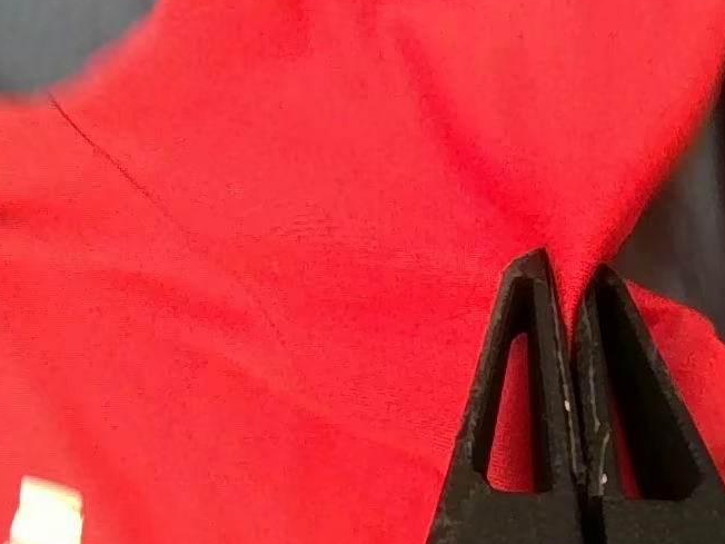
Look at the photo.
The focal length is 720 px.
viewer distance to the point at x=639, y=36	138 mm
closest to lens, the point at x=35, y=372 or the point at x=254, y=36	The point at x=254, y=36
the point at x=526, y=41 camera depth	151 mm
the point at x=192, y=179 depth estimate	196 mm
camera depth of the point at x=287, y=492	190 mm
range the point at x=287, y=492 to the point at x=254, y=36	116 mm
the point at x=150, y=268 z-depth	203 mm
